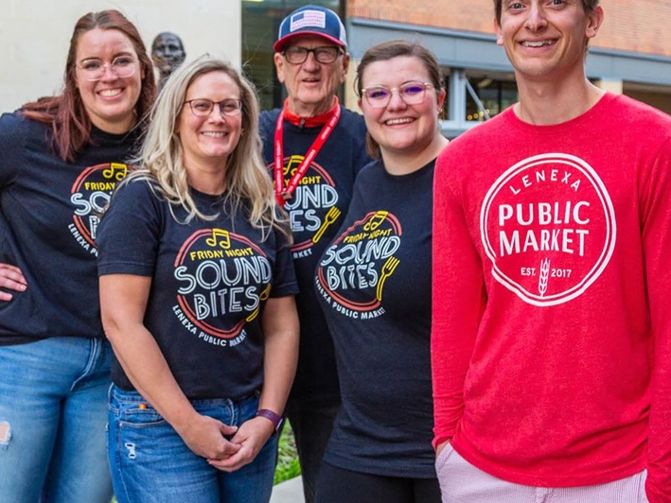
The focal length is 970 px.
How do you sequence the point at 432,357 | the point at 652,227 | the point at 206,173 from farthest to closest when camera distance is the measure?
1. the point at 206,173
2. the point at 432,357
3. the point at 652,227

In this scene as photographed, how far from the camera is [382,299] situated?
2.67 m

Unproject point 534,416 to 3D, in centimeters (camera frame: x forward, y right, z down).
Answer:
(208, 43, 36)

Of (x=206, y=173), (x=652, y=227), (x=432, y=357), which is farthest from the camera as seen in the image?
(x=206, y=173)

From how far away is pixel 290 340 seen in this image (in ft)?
9.59

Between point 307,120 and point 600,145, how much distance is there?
1414mm

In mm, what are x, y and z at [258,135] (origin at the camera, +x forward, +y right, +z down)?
(2992, -234, -356)

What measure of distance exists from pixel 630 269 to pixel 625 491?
47 centimetres

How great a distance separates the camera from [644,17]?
65.2 feet

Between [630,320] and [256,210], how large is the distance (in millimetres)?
1205

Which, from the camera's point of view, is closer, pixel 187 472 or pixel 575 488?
pixel 575 488

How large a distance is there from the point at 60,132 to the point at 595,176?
1.65 meters

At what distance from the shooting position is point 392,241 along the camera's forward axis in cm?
268

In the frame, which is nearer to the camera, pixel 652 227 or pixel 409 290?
pixel 652 227

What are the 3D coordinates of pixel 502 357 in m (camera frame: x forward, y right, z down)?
(2.11, 0.36, 0.23)

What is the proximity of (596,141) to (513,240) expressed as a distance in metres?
0.28

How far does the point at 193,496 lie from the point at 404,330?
741mm

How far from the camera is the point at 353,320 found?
9.03 ft

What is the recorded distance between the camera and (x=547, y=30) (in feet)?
6.62

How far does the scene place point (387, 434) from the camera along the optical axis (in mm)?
2742

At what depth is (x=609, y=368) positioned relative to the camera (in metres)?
2.00

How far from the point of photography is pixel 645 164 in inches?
76.3

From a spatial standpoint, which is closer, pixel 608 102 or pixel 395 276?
pixel 608 102
